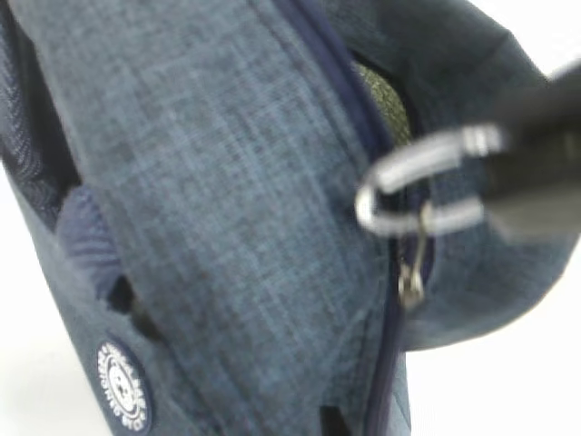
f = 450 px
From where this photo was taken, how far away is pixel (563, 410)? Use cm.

27.9 cm, roughly.

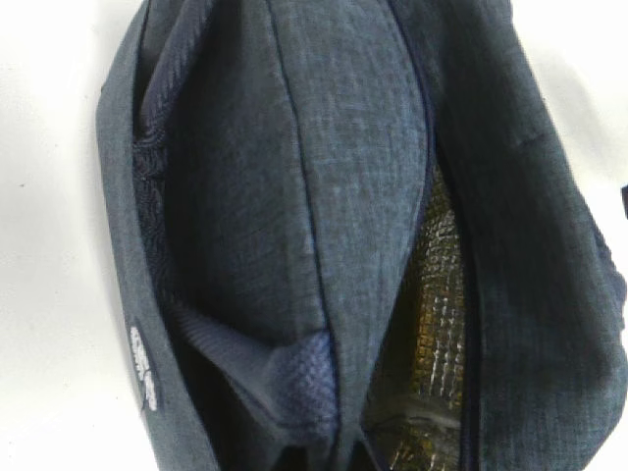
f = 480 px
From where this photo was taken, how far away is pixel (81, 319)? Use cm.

27.9 cm, roughly.

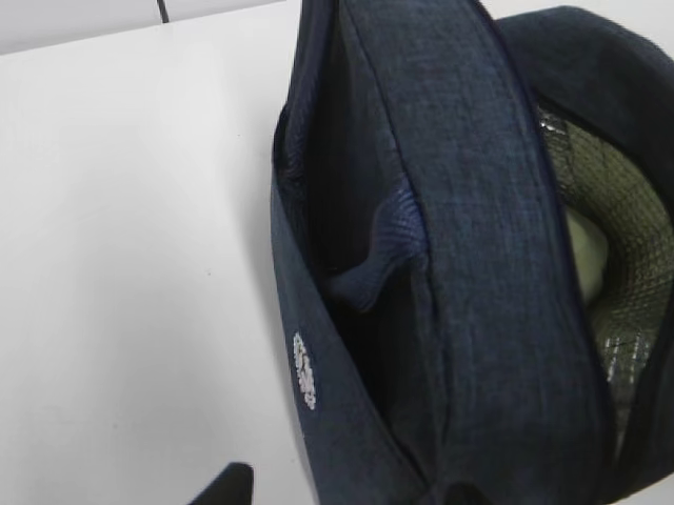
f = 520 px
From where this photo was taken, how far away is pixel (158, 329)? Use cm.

33.9 cm, roughly.

